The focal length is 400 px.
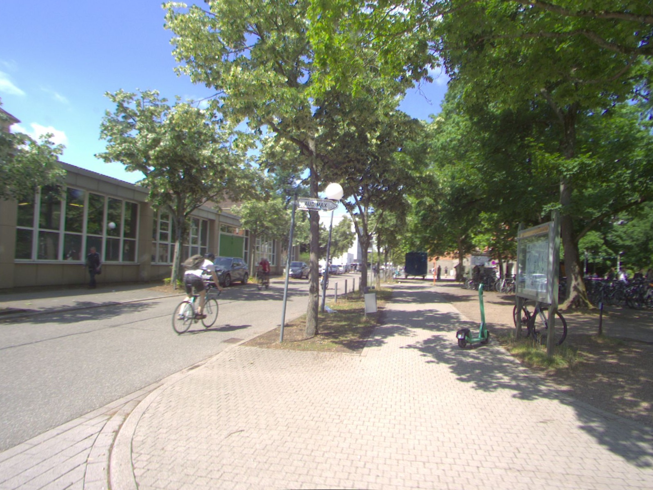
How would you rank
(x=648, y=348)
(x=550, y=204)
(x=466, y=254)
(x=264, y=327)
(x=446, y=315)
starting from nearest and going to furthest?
1. (x=648, y=348)
2. (x=264, y=327)
3. (x=446, y=315)
4. (x=550, y=204)
5. (x=466, y=254)

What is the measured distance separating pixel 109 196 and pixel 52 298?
707 centimetres

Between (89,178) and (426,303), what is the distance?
1512 cm

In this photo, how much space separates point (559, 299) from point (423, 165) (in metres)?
10.9

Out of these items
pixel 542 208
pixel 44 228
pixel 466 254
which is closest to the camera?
pixel 542 208

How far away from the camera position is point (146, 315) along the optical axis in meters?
10.8

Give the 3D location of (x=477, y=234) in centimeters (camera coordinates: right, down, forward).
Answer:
(1681, -106, 4454)

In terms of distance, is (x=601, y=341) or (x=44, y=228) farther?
(x=44, y=228)

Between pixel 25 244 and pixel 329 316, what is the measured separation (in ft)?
44.1

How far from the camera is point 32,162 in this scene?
10.1 metres

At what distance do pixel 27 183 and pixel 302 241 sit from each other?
109 feet

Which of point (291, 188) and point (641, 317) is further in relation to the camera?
point (291, 188)

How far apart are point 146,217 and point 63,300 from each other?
29.1ft

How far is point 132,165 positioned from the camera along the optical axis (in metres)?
14.8

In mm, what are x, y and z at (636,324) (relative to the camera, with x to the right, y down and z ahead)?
(8780, 2166, 11287)

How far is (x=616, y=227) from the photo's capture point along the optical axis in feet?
121

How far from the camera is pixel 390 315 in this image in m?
12.3

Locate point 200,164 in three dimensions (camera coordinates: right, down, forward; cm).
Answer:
(-459, -280, 1461)

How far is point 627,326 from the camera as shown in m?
10.8

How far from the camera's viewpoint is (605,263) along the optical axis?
38066 mm

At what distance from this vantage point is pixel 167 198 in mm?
15750

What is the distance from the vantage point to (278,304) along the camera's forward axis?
596 inches

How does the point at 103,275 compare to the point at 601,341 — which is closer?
the point at 601,341
